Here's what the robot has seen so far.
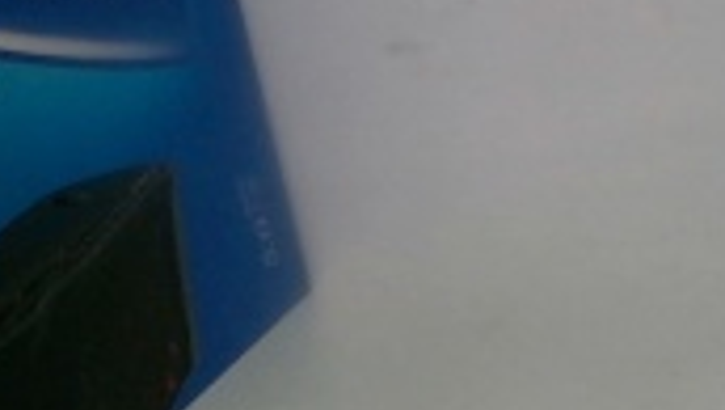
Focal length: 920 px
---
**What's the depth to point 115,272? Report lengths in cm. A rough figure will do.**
8 centimetres.

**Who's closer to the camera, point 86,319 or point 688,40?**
Point 86,319.

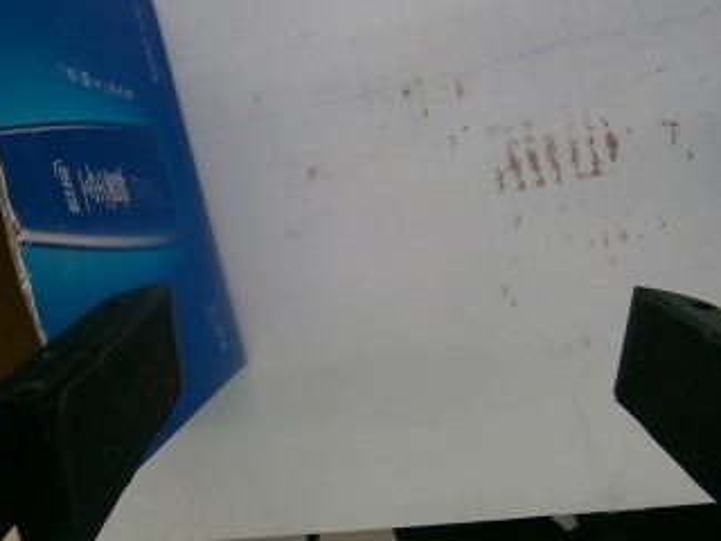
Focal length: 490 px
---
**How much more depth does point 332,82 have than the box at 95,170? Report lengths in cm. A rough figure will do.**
9 centimetres.

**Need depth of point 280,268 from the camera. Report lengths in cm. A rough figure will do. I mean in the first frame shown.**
33 centimetres.

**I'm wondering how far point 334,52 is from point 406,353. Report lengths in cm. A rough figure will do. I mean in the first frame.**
11 centimetres.

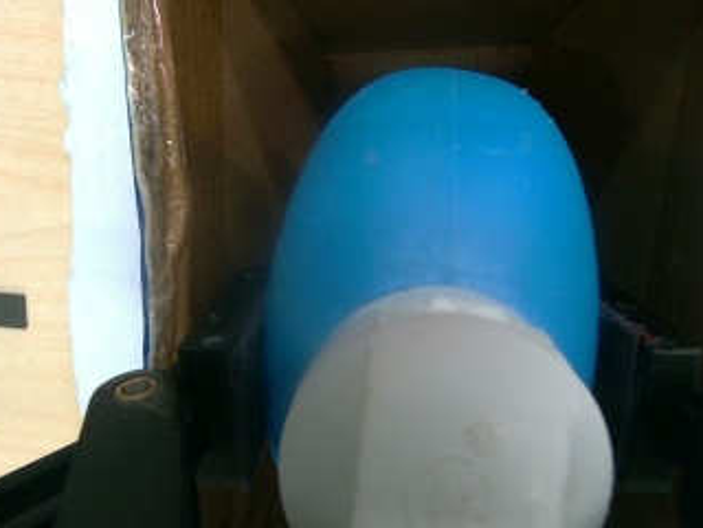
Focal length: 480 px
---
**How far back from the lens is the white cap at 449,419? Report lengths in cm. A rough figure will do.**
5 centimetres.

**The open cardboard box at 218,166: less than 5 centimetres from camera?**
No.

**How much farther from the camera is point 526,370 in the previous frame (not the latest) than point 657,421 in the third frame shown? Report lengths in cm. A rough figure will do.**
25 centimetres.

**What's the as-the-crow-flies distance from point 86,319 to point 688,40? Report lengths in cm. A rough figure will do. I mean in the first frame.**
26 centimetres.

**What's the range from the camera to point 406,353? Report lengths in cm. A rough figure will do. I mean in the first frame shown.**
35 centimetres.

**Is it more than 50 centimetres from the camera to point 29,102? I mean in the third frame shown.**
No.

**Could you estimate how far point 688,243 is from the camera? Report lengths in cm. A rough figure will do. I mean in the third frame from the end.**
31 centimetres.

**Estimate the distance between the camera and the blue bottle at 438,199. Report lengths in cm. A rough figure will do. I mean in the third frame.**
7 centimetres.

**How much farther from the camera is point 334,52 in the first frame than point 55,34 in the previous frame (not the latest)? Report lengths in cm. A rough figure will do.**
12 centimetres.

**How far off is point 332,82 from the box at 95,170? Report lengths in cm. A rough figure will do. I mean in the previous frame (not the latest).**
15 centimetres.

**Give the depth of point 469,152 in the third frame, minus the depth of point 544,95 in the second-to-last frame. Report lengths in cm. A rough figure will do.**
-22 centimetres.

